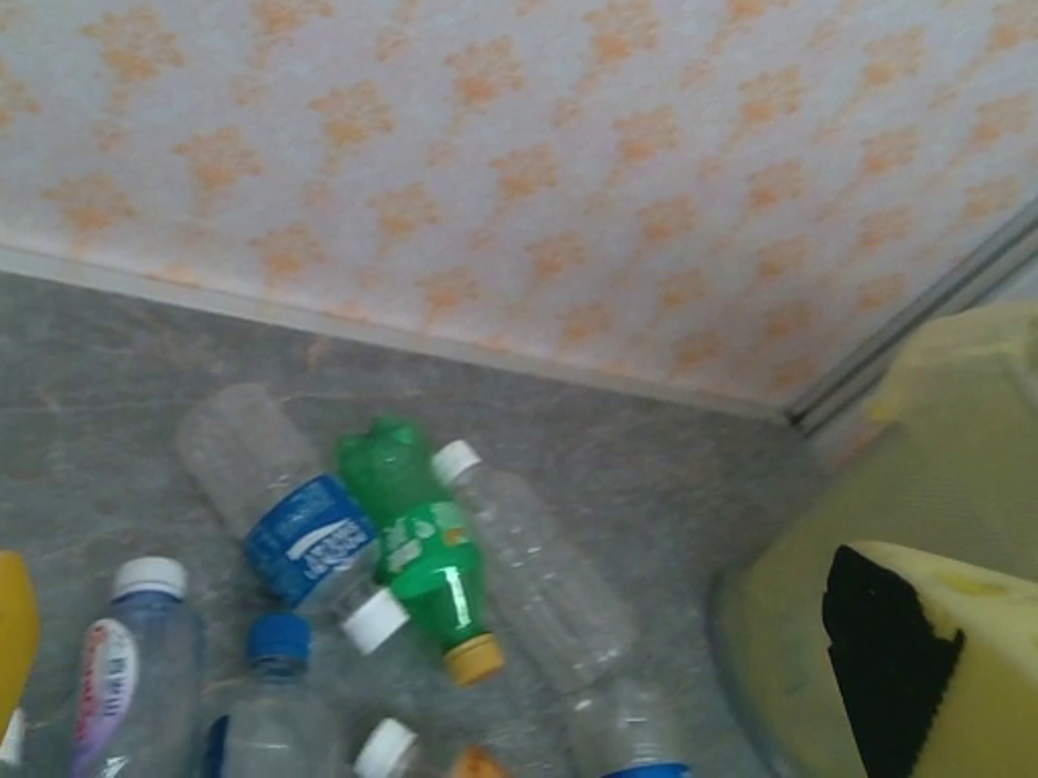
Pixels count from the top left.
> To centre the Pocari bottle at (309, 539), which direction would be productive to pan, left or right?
left
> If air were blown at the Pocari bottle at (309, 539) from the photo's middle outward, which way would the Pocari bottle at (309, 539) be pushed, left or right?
left
